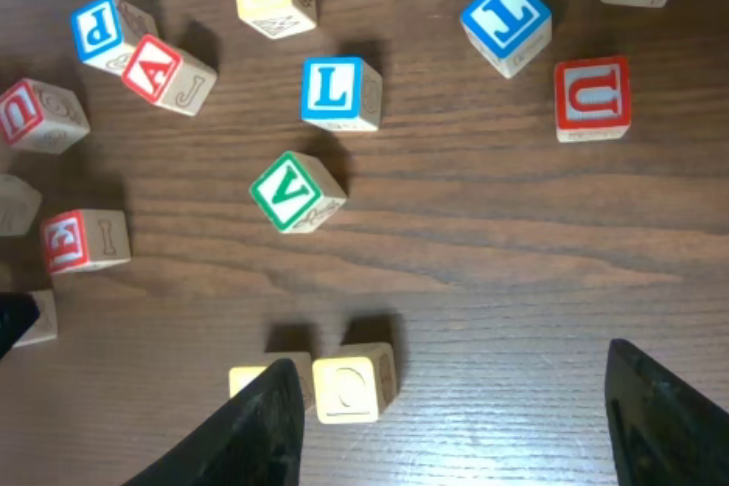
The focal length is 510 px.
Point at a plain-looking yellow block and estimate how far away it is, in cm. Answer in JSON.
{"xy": [353, 374], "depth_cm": 23.1}
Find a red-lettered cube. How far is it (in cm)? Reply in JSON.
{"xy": [591, 79], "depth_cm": 21.3}
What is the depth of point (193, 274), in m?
0.288
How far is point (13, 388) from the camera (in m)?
0.315
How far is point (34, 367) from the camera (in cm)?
31.2
